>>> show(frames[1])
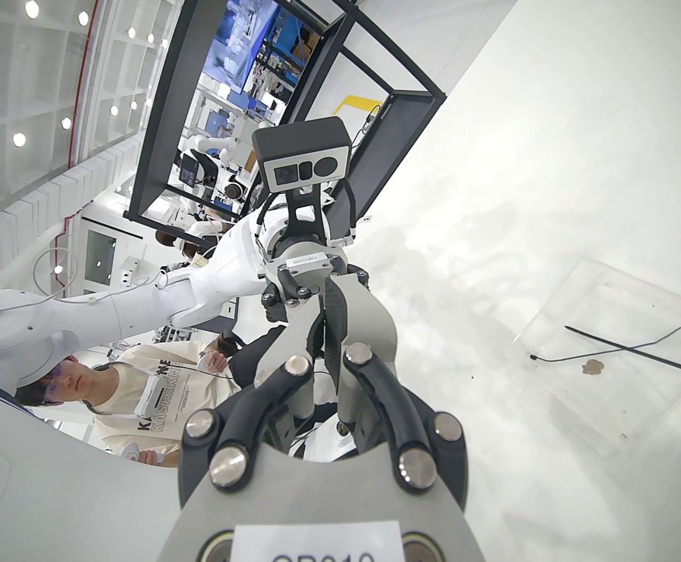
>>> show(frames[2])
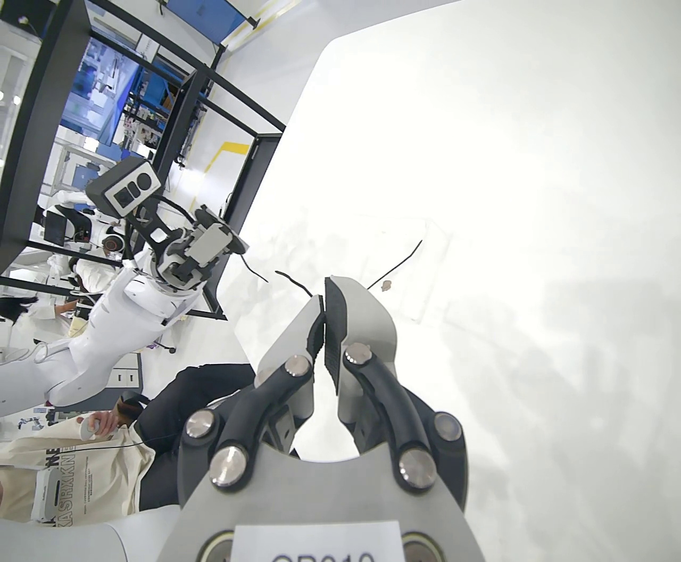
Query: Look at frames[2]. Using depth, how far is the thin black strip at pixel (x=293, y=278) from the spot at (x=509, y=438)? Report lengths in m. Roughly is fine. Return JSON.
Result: {"answer_m": 0.32}
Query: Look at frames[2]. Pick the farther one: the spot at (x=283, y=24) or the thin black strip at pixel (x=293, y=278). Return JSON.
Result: {"answer": "spot at (x=283, y=24)"}
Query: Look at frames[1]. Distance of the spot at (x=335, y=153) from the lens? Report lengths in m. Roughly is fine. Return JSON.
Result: {"answer_m": 0.17}
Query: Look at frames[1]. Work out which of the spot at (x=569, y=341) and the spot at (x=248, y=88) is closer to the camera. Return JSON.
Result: {"answer": "spot at (x=569, y=341)"}
